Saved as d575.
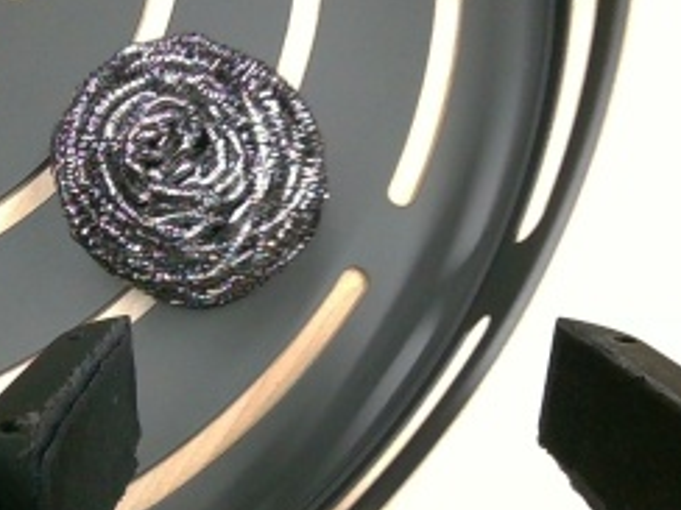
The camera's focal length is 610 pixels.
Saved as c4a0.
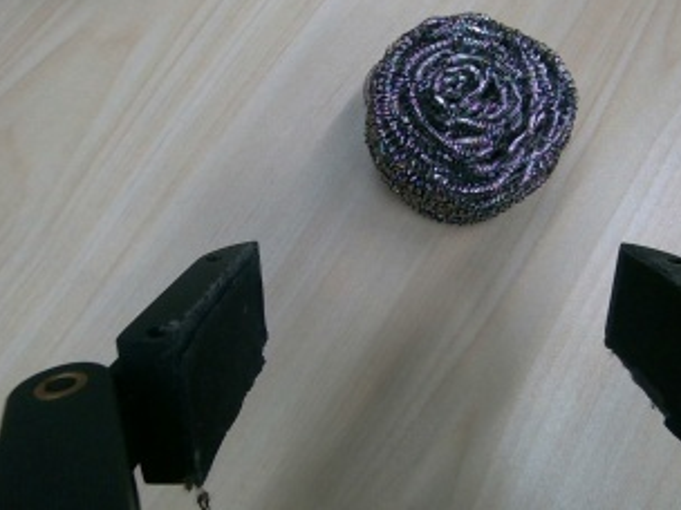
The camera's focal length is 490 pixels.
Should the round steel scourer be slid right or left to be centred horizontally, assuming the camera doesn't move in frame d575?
Right
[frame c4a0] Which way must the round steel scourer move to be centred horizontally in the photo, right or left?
Left
